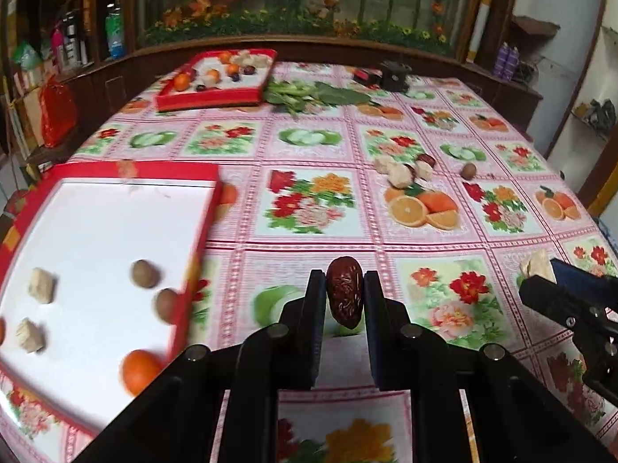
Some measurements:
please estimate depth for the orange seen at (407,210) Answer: I'd estimate 24.5 centimetres.
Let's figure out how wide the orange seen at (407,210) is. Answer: It's about 3.6 centimetres across.
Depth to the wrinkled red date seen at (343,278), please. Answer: Its depth is about 12.0 centimetres.
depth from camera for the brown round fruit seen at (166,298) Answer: It's about 12.7 centimetres away.
